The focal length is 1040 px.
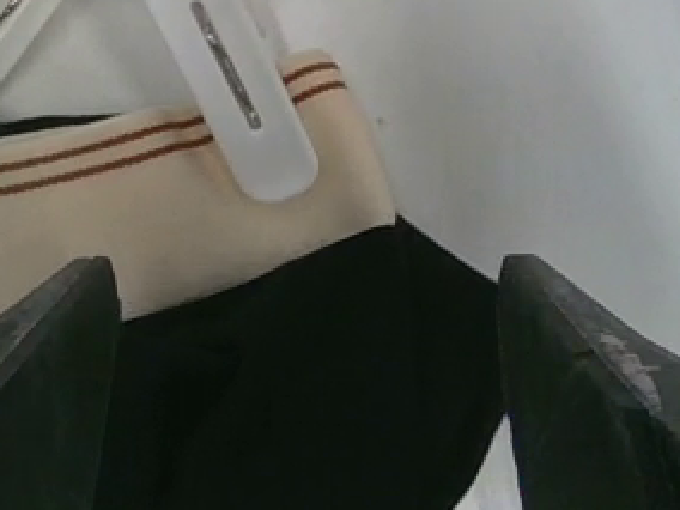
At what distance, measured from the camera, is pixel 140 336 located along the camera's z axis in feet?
0.570

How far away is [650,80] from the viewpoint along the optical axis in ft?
0.718

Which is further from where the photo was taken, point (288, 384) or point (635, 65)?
point (635, 65)

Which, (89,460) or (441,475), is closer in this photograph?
(89,460)

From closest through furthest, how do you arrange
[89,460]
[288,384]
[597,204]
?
1. [89,460]
2. [288,384]
3. [597,204]

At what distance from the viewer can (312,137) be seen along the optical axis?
0.615 ft

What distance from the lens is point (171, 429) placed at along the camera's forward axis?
172mm

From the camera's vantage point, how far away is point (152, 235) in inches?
7.11

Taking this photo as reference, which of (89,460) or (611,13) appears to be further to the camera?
(611,13)

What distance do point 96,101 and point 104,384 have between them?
2.96 inches

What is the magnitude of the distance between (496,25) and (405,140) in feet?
0.108

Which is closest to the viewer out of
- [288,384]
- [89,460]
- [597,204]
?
[89,460]

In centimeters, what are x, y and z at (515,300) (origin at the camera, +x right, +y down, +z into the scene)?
(2.3, 0.6, 13.5)

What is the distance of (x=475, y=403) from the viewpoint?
0.184 meters

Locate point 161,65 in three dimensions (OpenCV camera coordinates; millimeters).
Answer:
(-35, -37, 200)

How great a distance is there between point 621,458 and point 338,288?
0.092 m

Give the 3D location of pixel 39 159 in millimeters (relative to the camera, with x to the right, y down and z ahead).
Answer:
(-52, -17, 177)

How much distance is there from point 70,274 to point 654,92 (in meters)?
0.137

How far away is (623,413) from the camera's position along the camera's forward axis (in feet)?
0.301

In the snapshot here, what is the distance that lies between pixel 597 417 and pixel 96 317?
0.066 m

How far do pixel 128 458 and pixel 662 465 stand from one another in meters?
0.106

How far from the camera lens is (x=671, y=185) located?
0.215 meters

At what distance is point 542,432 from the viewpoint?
12.2 cm
